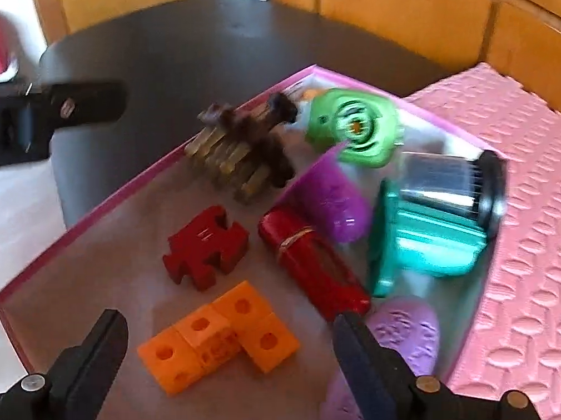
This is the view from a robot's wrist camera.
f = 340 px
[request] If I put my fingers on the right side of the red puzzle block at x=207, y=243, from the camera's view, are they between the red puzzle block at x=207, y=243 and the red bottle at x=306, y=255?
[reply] Yes
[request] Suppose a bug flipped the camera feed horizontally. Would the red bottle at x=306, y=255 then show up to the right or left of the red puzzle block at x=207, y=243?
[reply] Left
